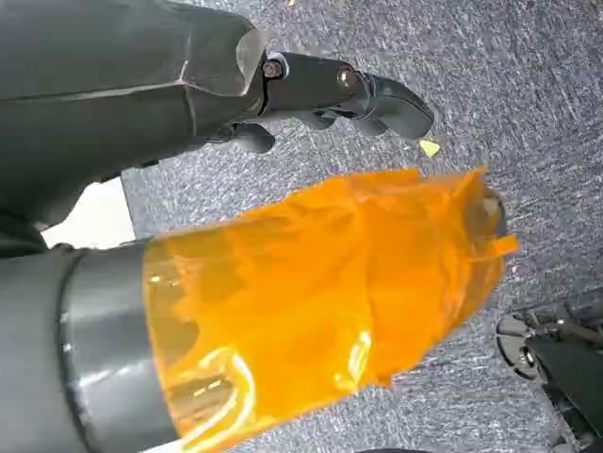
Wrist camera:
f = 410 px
Q1. Is the gap between the camera and the spot at (510,342) smaller than 88 cm? True or false?
A1. true

Q2. Is it the spot at (264,198) or the spot at (502,314) that's closer to the camera?
A2. the spot at (502,314)

Q3. Distance of the spot at (174,169) from the lens in centimetres?
A3. approximately 105.3 cm

Q4. What is the depth value of the spot at (157,183) in centimetres?
A4. approximately 111.3 cm

Q5. What depth would a depth sensor at the camera report for the spot at (512,302) in centimetres?
A5. approximately 52.9 cm

Q6. Has the spot at (565,60) got more than 34 cm of space between it and the camera? True or false?
A6. true

